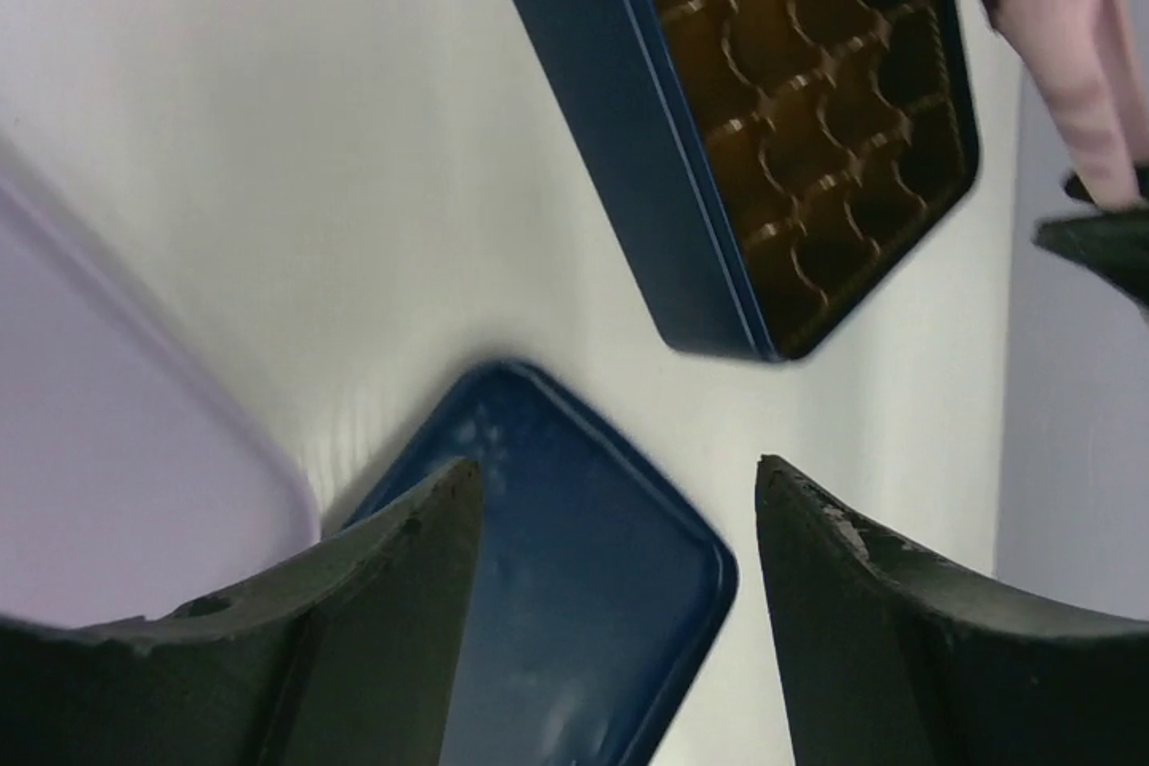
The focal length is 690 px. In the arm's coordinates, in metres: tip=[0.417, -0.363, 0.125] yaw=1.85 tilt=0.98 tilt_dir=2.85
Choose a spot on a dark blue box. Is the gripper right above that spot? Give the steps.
Dark blue box: at (597, 39)
Going straight down, the gripper lands at: (417, 413)
Error right in the picture ≈ 0.048 m
Error up in the picture ≈ 0.120 m
Picture right, in the arm's axes = (cos(yaw), sin(yaw)) = (cos(1.85), sin(1.85)) = (-0.276, 0.961)
Picture up, in the arm's axes = (-sin(yaw), cos(yaw)) = (-0.961, -0.276)
Move = error right · picture right + error up · picture up = 0.048 · (-0.276, 0.961) + 0.120 · (-0.961, -0.276) = (-0.129, 0.013) m
Target = tip + move = (0.417, -0.363) + (-0.129, 0.013) = (0.288, -0.350) m
Length of the move = √((-0.129)² + 0.013²) = 0.130 m
Lined up (within 0.02 m)? 0.130 ≥ 0.02, so no
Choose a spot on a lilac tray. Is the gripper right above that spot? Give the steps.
Lilac tray: at (123, 498)
Going straight down, the gripper lands at: (417, 413)
Error right in the picture ≈ -0.082 m
Error up in the picture ≈ -0.014 m
Picture right, in the arm's axes = (cos(yaw), sin(yaw)) = (cos(1.85), sin(1.85)) = (-0.276, 0.961)
Picture up, in the arm's axes = (-sin(yaw), cos(yaw)) = (-0.961, -0.276)
Move = error right · picture right + error up · picture up = -0.082 · (-0.276, 0.961) + (-0.014) · (-0.961, -0.276) = (0.036, -0.075) m
Target = tip + move = (0.417, -0.363) + (0.036, -0.075) = (0.453, -0.438) m
Length of the move = √(0.036² + (-0.075)²) = 0.083 m
Lined up (within 0.02 m)? 0.083 ≥ 0.02, so no
